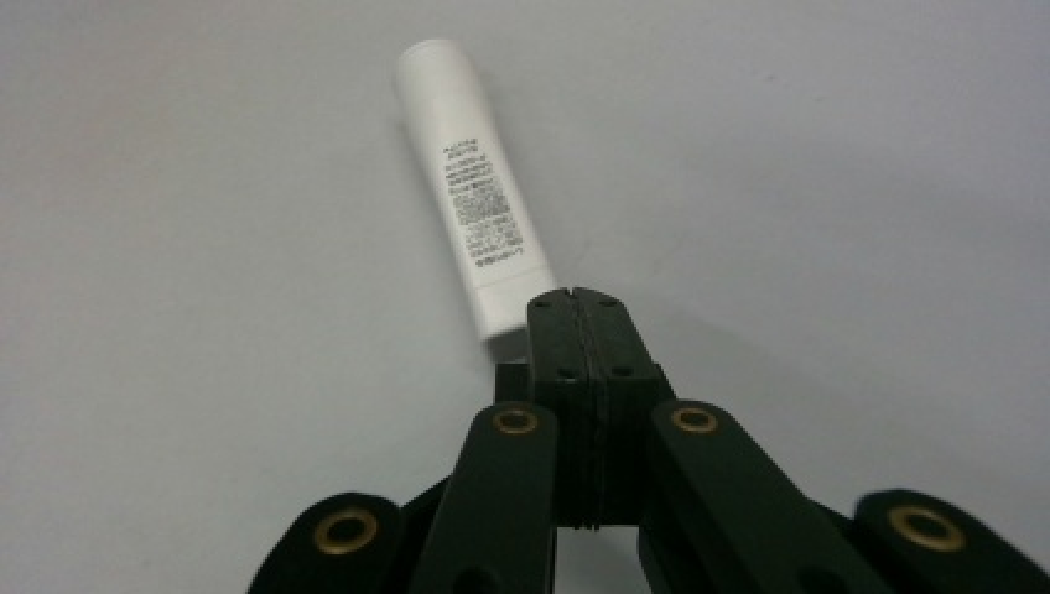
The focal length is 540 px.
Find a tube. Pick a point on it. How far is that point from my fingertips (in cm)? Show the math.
Where the fingertips would meet: at (566, 327), depth ≈ 11.2 cm
Tube: at (474, 186), depth ≈ 14.8 cm
Ahead = object depth - fingertip depth = 14.8 - 11.2 = 3.6 cm
Right of the fingertips ≈ -2.3 cm
Down from the fingertips ≈ -3.7 cm
Total distance = √(ahead² + right² + down²) = √(3.6² + (-2.3)² + (-3.7)²) = 5.7 cm
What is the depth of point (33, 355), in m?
0.14
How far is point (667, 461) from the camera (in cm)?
6.5
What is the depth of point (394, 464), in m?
0.12
